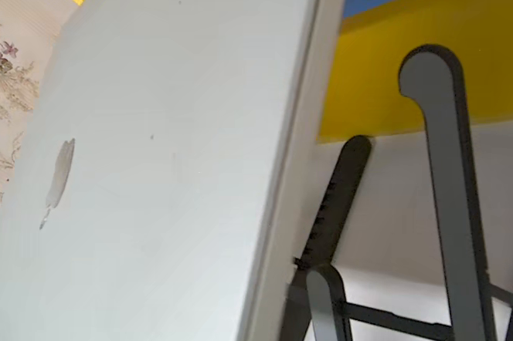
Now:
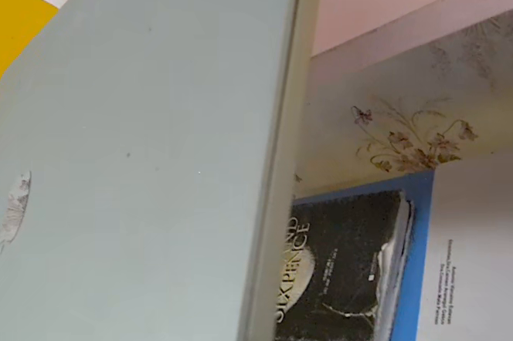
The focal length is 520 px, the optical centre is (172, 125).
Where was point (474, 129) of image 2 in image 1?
out of view
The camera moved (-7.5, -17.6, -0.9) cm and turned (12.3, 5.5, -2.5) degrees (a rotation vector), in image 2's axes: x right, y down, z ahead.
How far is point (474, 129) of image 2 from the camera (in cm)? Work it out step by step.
In image 1: out of view, so can't triangulate
Depth ≈ 49.3 cm
